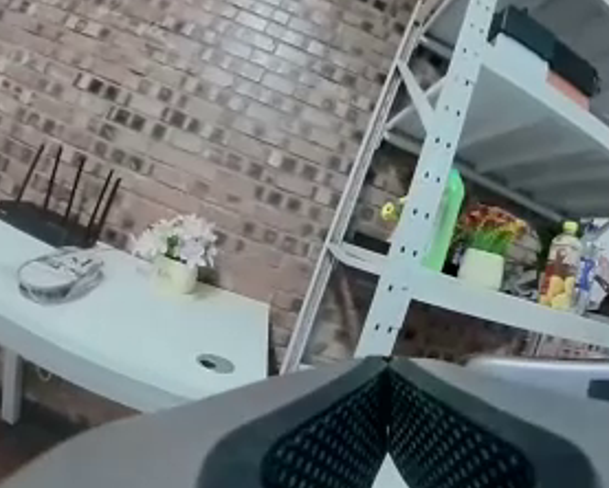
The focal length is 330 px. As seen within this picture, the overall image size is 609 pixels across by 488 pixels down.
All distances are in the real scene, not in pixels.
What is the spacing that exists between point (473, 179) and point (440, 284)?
31.72 inches

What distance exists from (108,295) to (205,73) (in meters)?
0.763

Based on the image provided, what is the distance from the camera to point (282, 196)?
1.089 metres

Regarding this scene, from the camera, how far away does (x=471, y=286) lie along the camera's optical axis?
49.3 cm

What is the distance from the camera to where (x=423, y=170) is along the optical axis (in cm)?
47.4

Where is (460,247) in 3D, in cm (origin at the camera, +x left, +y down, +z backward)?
(-37.6, 1.6, -74.6)

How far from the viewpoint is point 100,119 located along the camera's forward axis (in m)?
1.020

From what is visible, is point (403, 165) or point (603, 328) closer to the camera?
point (603, 328)

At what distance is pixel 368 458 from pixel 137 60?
1.292m

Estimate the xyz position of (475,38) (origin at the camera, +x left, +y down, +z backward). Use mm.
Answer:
(-294, -365, -459)

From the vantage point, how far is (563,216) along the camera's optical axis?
114.0 centimetres

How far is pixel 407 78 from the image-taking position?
0.828m

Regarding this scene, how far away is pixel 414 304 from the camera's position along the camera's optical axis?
1.152m

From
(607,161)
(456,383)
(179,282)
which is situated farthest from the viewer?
(179,282)

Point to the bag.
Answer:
(58,275)

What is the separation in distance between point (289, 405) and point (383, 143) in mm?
1122

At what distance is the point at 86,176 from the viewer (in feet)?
3.381

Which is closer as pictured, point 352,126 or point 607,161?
point 607,161
